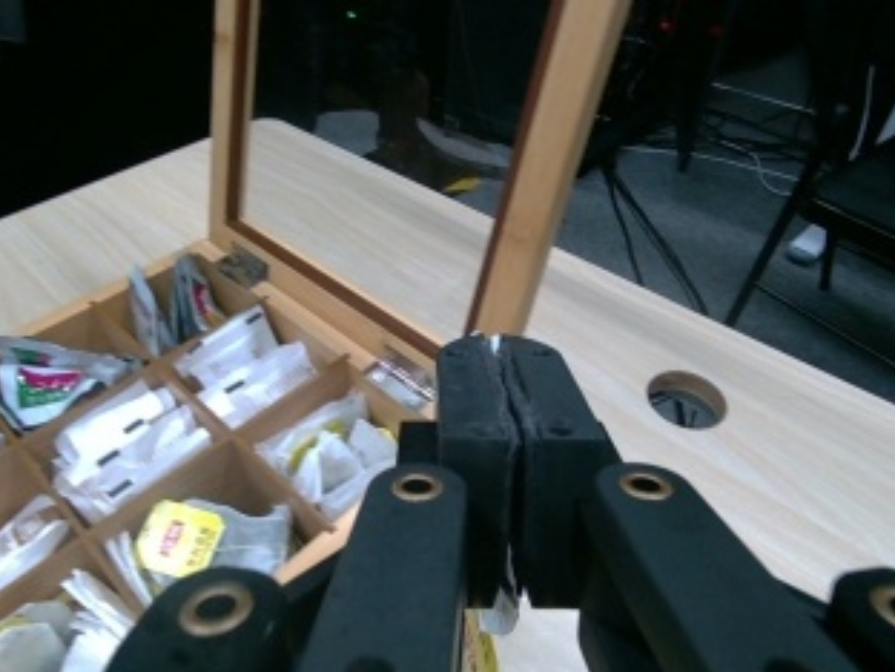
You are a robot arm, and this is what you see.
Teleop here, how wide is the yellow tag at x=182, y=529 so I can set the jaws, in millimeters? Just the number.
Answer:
32
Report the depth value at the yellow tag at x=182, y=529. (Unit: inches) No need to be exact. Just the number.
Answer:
10
